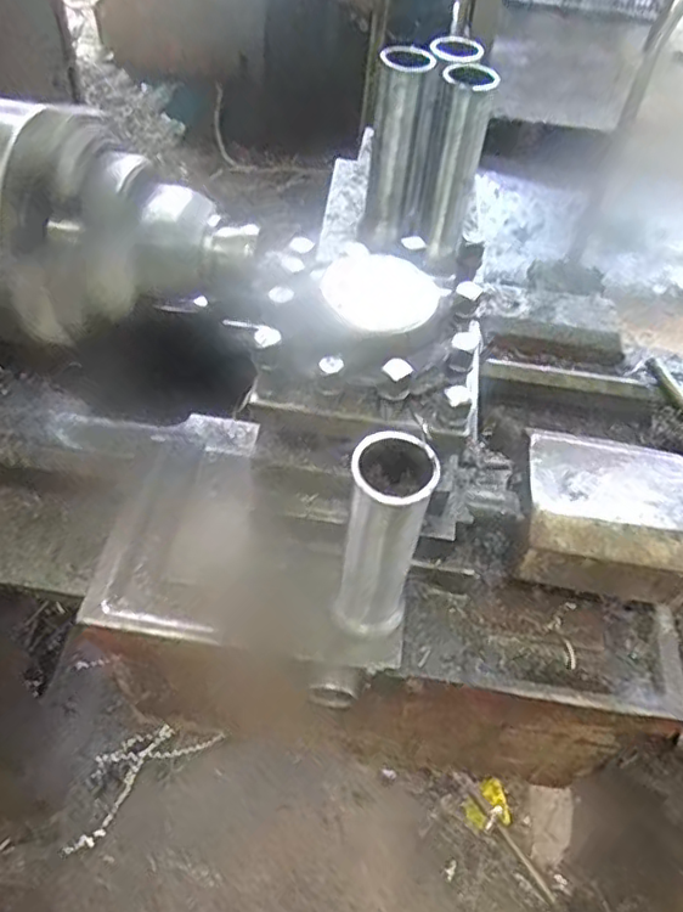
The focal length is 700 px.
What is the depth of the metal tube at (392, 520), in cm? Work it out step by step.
Edge pixels: (400, 431), (374, 638)
Physical size ≈ 14.3 cm
Size in pixels = √((400 − 374)² + (638 − 431)²) = 209 px
Distance = focal length × physical size / size in pixels = 700 × 14.3 / 209 = 47.9 cm
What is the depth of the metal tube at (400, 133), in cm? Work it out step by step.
Edge pixels: (411, 45), (370, 249)
Physical size ≈ 21.8 cm
Size in pixels = √((411 − 370)² + (249 − 45)²) = 208 px
Distance = focal length × physical size / size in pixels = 700 × 21.8 / 208 = 73.4 cm
